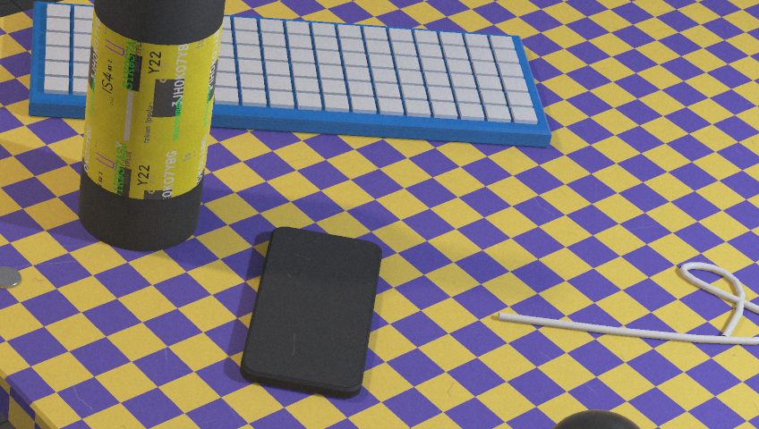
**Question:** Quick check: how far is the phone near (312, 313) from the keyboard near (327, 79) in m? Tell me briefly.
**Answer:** Estimated: 0.25 m.

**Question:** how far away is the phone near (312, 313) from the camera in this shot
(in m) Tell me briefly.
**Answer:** It's 1.20 m away.

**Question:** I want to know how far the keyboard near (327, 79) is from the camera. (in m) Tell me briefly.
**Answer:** Looks like 1.40 m.

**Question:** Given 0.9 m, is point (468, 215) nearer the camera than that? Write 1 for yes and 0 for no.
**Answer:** 0

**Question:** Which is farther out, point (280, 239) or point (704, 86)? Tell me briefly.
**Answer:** Point (704, 86) is further away.

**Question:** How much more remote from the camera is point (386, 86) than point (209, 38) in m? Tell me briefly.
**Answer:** My estimate is 0.24 m.

